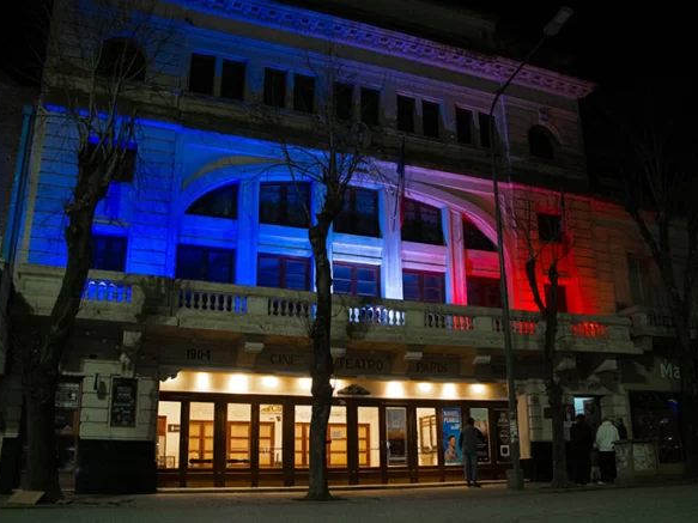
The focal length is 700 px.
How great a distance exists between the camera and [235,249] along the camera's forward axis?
22.1 meters

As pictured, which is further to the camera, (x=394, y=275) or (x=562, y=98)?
(x=562, y=98)

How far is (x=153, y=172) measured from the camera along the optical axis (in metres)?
21.1

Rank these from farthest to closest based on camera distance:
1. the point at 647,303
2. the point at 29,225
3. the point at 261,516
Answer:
the point at 647,303 → the point at 29,225 → the point at 261,516

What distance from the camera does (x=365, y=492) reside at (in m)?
18.9

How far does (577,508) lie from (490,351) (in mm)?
11074

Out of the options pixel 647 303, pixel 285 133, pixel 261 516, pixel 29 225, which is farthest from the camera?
pixel 647 303

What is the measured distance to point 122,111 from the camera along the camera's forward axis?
21188mm

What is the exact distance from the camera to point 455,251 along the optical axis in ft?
81.5

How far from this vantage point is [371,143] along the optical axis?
23.4 m

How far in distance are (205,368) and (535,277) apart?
11485mm

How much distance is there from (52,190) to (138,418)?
6823 millimetres

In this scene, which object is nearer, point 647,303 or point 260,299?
point 260,299

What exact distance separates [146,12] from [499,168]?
1336cm

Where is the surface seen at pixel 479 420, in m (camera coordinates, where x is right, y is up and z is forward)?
(4.39, -5.36, 23.36)

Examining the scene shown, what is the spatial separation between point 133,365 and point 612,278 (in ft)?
57.6

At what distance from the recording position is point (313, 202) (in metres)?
23.6

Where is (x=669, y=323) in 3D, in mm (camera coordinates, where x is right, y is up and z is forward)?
(11967, -2324, 25591)

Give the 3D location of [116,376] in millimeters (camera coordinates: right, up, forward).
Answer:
(-6151, -3050, 18862)

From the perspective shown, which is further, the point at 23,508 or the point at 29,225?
the point at 29,225

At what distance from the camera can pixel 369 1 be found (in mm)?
26695

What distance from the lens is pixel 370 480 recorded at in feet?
70.8

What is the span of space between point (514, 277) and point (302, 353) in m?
8.48
